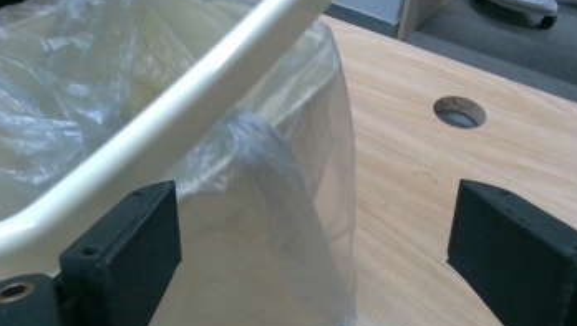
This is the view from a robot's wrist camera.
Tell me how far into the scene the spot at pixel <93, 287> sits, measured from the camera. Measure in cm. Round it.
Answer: 6
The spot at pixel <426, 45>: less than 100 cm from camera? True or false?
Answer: false
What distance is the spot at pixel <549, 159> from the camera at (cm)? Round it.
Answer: 31
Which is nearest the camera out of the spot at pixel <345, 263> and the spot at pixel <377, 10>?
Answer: spot at pixel <345, 263>
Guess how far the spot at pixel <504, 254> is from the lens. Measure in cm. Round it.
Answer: 8
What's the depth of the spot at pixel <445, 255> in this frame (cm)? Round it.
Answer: 25
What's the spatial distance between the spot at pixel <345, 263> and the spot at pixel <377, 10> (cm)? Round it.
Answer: 153
